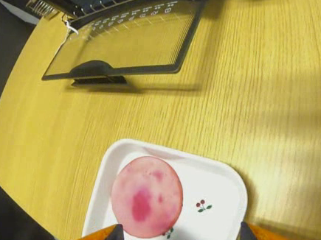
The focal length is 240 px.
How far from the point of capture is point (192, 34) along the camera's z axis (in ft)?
0.651

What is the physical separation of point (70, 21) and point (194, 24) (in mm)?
240

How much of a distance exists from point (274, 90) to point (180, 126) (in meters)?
0.095

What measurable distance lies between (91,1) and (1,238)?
3.862ft

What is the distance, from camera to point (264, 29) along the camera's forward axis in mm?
208

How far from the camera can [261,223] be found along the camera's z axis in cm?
15.7

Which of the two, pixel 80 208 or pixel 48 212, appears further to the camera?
pixel 48 212

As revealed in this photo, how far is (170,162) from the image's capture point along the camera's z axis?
0.219m

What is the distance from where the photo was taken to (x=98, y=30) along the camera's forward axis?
12.01 inches

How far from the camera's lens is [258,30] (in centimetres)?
21.2

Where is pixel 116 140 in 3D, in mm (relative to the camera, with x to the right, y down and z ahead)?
(-51, 27, 273)

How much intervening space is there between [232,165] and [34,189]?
0.340m

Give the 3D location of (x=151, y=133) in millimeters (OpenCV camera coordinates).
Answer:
(-9, 15, 247)

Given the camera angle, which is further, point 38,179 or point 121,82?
point 38,179

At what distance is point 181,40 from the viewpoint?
0.201 m

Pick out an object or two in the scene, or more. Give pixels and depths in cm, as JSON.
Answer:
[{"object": "white square plate", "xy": [208, 230], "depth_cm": 17.5}]

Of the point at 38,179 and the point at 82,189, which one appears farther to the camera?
the point at 38,179

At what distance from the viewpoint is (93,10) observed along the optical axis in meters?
0.314
